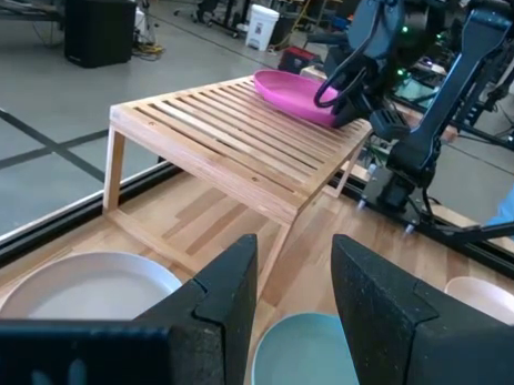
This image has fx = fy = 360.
| the mint green plate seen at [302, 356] side relative to gripper (left/right) | Right. |
| the mint green plate ahead of fingertips along the gripper's axis | 0.224 metres. |
